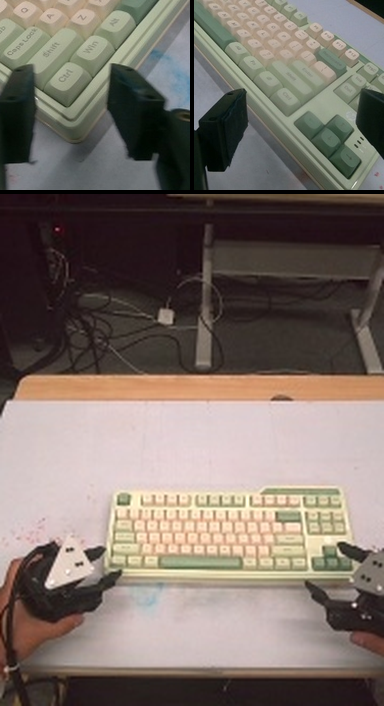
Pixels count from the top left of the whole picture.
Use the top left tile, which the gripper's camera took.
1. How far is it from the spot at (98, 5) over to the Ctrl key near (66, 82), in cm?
5.8 centimetres
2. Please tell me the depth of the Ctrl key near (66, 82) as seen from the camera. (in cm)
11.8 centimetres
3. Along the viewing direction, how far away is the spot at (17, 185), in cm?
12.0 centimetres
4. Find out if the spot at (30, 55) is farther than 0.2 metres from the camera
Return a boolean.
false
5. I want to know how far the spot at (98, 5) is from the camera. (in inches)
5.6 inches
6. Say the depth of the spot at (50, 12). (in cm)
14.3 centimetres
